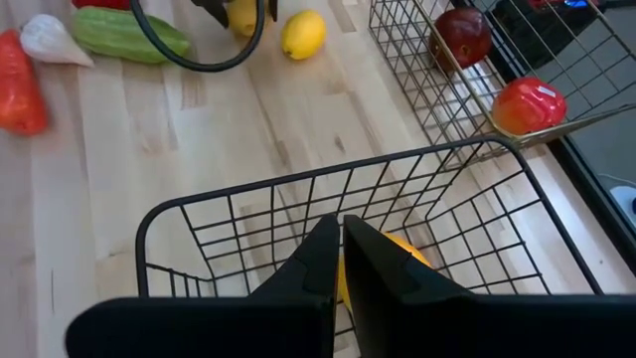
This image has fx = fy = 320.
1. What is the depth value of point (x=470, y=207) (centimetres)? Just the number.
37.1
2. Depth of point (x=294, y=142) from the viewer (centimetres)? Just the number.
36.7
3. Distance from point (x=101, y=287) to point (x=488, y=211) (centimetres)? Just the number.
39.8
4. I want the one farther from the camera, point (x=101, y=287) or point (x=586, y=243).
point (x=586, y=243)
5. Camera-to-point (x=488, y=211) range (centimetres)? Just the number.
37.2
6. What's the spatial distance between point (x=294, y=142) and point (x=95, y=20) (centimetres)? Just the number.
24.4
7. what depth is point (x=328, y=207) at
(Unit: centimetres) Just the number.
34.2
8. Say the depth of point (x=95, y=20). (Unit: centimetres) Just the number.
33.8
